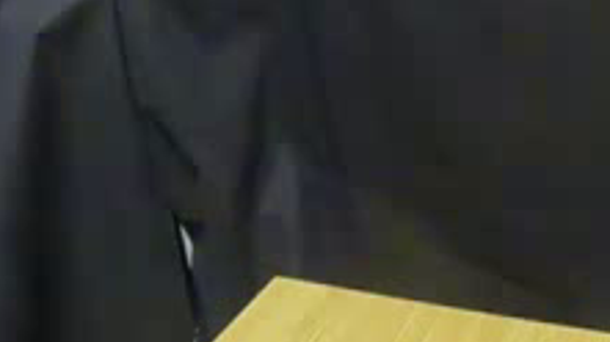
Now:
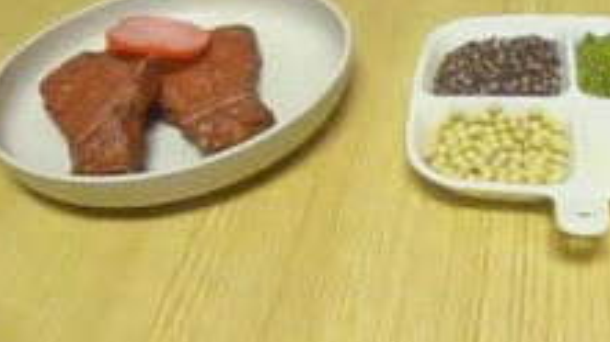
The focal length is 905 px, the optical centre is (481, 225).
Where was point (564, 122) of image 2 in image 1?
out of view
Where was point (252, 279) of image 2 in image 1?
out of view
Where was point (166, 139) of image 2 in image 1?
out of view
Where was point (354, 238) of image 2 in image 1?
out of view
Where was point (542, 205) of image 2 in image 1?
out of view
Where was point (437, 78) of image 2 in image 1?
out of view
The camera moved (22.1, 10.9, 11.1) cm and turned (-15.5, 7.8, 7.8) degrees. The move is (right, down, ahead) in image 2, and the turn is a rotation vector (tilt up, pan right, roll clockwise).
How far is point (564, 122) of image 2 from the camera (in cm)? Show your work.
Match in image 1: out of view, so can't triangulate
Depth ≈ 43.0 cm
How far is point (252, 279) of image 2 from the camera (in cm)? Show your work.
Match in image 1: out of view, so can't triangulate
Depth ≈ 36.2 cm
